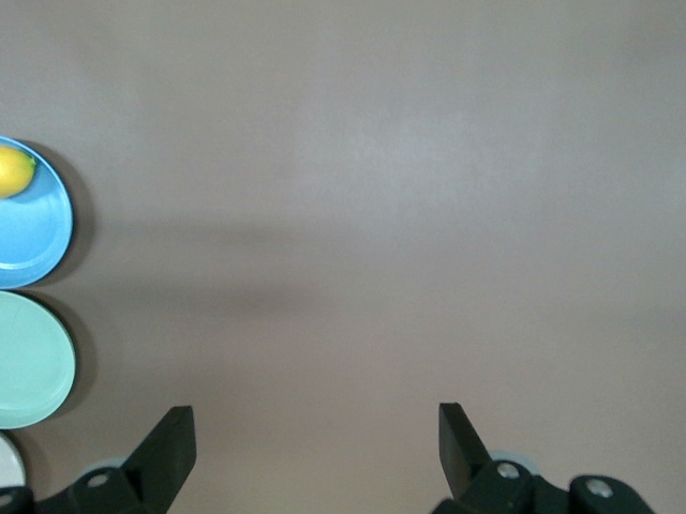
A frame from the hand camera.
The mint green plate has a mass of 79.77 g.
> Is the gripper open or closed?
The gripper is open, with its two black fingers wide apart.
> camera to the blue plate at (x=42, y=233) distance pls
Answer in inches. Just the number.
21.8
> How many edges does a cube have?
12 edges
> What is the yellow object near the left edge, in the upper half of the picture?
A lemon
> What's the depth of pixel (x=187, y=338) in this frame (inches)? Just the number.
23.2
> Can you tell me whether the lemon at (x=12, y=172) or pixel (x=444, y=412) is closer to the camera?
pixel (x=444, y=412)
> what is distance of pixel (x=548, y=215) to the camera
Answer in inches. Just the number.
22.5
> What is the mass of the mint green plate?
79.77 g
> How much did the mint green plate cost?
Can't tell from the photo
